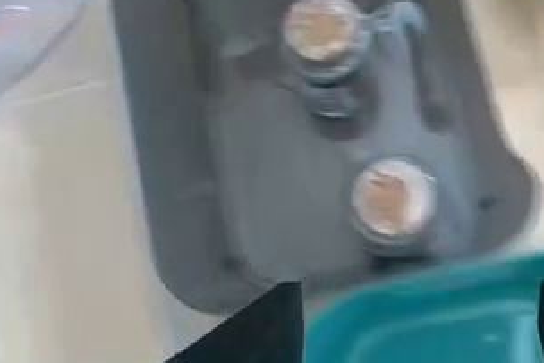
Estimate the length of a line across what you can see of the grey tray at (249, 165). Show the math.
True size ≈ 18.1 cm
Opposite edges: (129, 108), (473, 48)
Apparent size = √((473 - 129)² + (108 - 48)²) = 349 px
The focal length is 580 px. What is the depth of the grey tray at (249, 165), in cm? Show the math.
Depth = focal length · true size / apparent size = 580 · 18.1 / 349 = 30.1 cm
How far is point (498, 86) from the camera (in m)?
0.293
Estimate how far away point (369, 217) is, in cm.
23.1
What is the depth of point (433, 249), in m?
0.282
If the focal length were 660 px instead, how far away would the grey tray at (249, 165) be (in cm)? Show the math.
Depth = focal length · true size / apparent size = 660 · 18.1 / 349 = 34.2 cm
